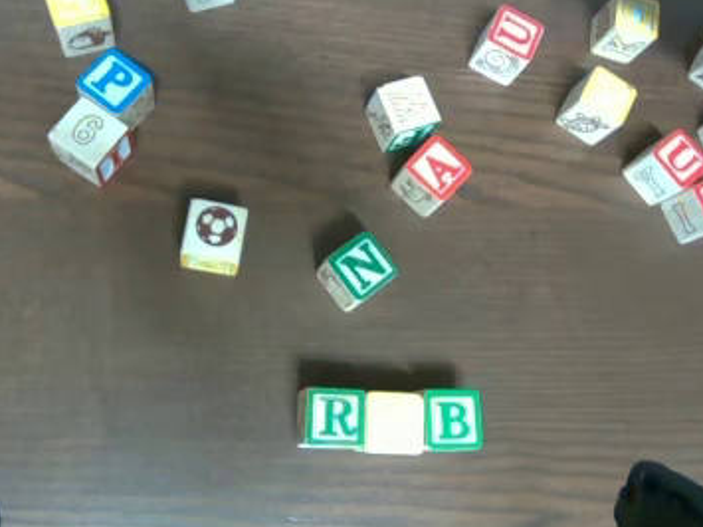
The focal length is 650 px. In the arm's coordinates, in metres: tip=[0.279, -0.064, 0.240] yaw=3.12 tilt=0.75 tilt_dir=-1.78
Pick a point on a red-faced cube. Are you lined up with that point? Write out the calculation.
Red-faced cube: at (509, 40)
Where the gripper would land if lowered straight down: (212, 466)
Offset right in the image: about 0.165 m
Offset up in the image: about 0.249 m
Image right, in the arm's axes = (cos(yaw), sin(yaw)) = (cos(3.12), sin(3.12)) = (-1.000, 0.022)
Image up, in the arm's axes = (-sin(yaw), cos(yaw)) = (-0.022, -1.000)
Move = offset right * image right + offset up * image up = 0.165 * (-1.000, 0.022) + 0.249 * (-0.022, -1.000) = (-0.170, -0.245) m
Target = tip + move = (0.279, -0.064) + (-0.170, -0.245) = (0.109, -0.309) m
Distance to move = sqrt((-0.170)^2 + (-0.245)^2) = 0.298 m
Lined up (within 0.02 m)? 0.298 >= 0.02, so no
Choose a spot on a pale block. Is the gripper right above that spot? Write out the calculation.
Pale block: at (602, 94)
Where the gripper would land if lowered straight down: (212, 466)
Offset right in the image: about 0.221 m
Offset up in the image: about 0.218 m
Image right, in the arm's axes = (cos(yaw), sin(yaw)) = (cos(3.12), sin(3.12)) = (-1.000, 0.022)
Image up, in the arm's axes = (-sin(yaw), cos(yaw)) = (-0.022, -1.000)
Move = offset right * image right + offset up * image up = 0.221 * (-1.000, 0.022) + 0.218 * (-0.022, -1.000) = (-0.226, -0.213) m
Target = tip + move = (0.279, -0.064) + (-0.226, -0.213) = (0.053, -0.277) m
Distance to move = sqrt((-0.226)^2 + (-0.213)^2) = 0.311 m
Lined up (within 0.02 m)? 0.311 >= 0.02, so no
